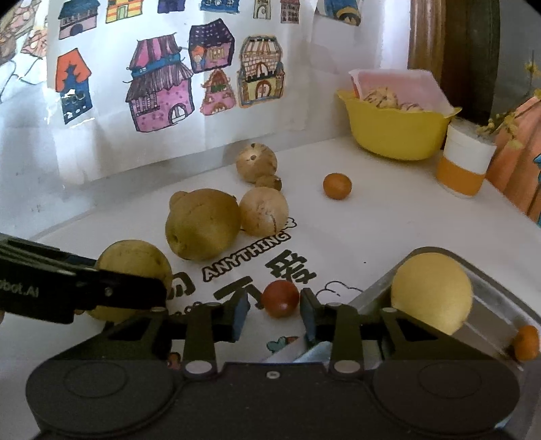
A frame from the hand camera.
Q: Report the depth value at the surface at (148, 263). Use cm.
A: 13.7 cm.
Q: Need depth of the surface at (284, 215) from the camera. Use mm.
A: 222 mm.
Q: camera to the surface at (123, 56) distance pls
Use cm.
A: 18.0 cm.
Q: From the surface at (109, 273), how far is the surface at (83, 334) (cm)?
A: 9.7 cm.
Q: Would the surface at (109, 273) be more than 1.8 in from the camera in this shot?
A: Yes.
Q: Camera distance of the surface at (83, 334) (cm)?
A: 14.0 cm.
